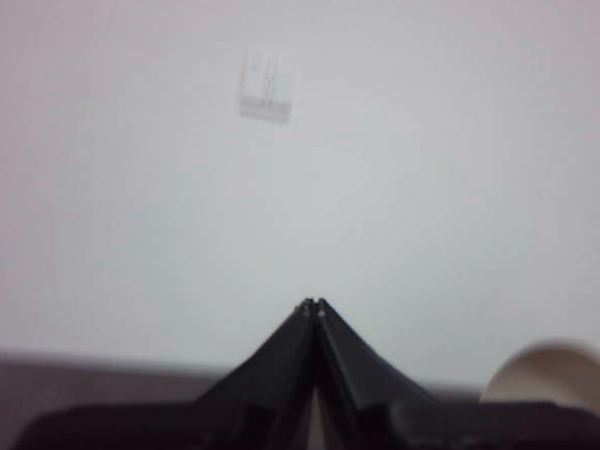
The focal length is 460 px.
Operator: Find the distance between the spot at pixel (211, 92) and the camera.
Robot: 0.755 m.
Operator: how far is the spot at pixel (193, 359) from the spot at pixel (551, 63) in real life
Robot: 0.821 m.
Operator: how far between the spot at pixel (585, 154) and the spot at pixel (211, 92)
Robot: 0.682 m.
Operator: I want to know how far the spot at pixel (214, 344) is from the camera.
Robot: 0.796 m.
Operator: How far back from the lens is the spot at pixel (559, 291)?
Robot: 0.860 m.
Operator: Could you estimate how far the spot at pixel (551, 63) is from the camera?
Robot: 0.827 m.
